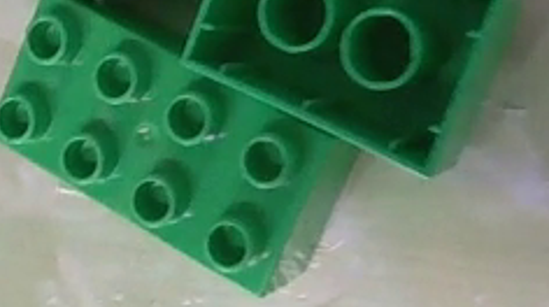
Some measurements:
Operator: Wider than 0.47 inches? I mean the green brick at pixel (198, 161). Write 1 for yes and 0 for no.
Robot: 1
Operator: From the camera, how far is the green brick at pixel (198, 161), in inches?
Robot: I'd say 6.2 inches.
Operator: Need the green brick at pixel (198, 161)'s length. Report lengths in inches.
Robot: Probably 2.6 inches.
